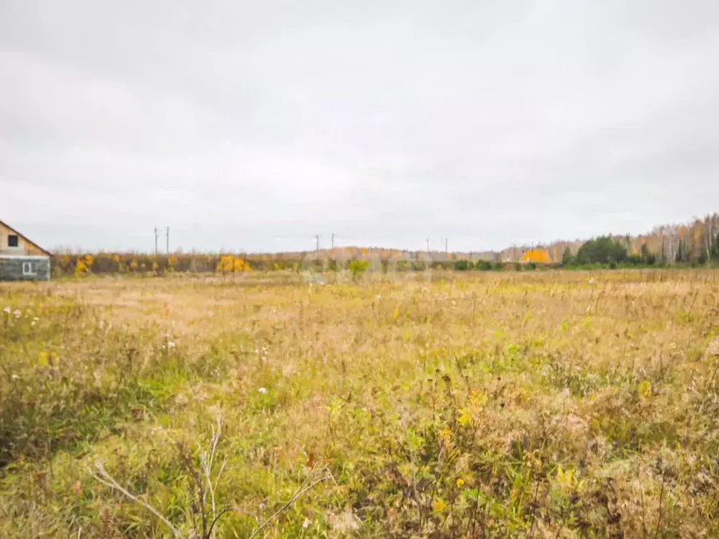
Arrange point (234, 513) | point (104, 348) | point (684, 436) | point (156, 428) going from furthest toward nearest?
1. point (104, 348)
2. point (156, 428)
3. point (684, 436)
4. point (234, 513)

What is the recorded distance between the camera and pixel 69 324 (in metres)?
7.46

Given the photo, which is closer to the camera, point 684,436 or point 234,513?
point 234,513

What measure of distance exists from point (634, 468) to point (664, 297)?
7841 millimetres

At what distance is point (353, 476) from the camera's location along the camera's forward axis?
2.62 metres

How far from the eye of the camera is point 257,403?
4.11m

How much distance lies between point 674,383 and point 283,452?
4.05 meters

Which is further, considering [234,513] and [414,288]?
[414,288]

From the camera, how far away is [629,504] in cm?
204

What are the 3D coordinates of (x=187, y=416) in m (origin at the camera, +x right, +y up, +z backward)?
(-1.85, -1.58, -3.89)

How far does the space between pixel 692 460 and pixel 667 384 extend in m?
1.56

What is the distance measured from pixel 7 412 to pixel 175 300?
11.5 m

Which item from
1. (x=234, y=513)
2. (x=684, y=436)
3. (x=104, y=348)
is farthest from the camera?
(x=104, y=348)

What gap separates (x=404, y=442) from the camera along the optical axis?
2.79m

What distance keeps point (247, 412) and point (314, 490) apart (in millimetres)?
1619

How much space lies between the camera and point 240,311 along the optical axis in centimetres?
1092

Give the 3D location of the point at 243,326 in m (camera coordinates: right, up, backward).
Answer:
(-2.67, -1.31, -8.32)

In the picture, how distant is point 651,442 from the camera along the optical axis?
9.41 feet

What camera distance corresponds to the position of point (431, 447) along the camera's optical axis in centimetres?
278

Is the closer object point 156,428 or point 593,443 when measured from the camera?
point 593,443

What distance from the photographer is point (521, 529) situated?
209 cm

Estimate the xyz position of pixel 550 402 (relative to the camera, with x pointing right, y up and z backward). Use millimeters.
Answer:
(1846, -1288, -3410)

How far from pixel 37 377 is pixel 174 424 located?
86.6 inches
